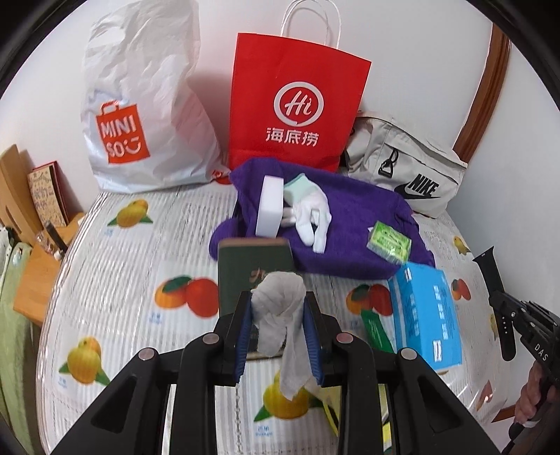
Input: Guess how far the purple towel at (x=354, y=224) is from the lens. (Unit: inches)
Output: approximately 14.3 in
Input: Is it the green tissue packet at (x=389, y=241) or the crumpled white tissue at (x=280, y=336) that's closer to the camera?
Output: the crumpled white tissue
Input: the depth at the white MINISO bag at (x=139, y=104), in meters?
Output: approximately 0.191 m
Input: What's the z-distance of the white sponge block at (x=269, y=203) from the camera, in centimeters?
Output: approximately 28.1 cm
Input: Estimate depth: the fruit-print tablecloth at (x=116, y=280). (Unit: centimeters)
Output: approximately 22.6 cm
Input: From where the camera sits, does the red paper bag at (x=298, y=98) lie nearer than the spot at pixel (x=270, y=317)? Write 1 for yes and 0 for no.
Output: 0
